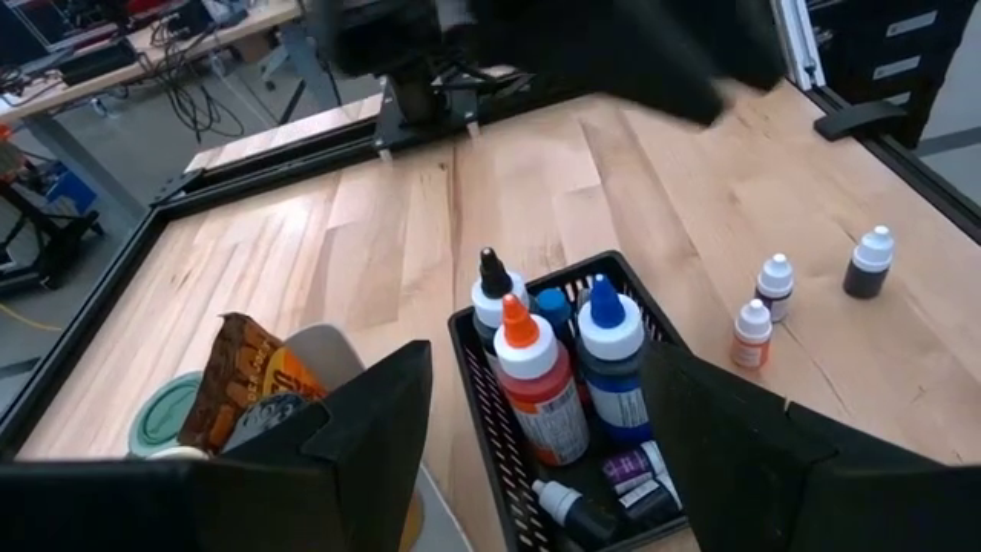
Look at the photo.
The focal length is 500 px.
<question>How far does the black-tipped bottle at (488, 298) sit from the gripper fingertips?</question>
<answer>around 137 millimetres</answer>
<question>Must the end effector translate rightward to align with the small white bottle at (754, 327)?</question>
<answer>yes</answer>
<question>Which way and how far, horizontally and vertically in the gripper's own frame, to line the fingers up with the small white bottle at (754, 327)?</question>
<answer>127 millimetres right, then 57 millimetres down</answer>
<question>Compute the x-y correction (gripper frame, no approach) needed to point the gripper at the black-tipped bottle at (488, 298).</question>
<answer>14 millimetres left, then 37 millimetres down</answer>
